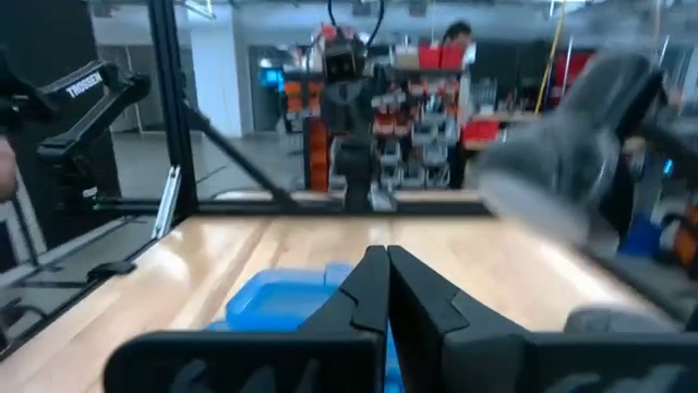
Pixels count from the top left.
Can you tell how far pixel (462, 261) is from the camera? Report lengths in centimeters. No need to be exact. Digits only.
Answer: 55
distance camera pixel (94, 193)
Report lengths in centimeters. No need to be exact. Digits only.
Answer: 76
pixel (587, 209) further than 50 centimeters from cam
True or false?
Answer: false
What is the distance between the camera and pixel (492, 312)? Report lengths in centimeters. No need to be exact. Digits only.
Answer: 6
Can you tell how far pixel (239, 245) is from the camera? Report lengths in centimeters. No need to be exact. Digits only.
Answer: 61
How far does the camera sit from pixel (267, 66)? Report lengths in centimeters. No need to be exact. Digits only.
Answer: 432
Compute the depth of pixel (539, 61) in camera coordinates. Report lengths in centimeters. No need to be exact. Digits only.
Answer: 373
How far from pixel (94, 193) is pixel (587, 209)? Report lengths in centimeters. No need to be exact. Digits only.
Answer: 88
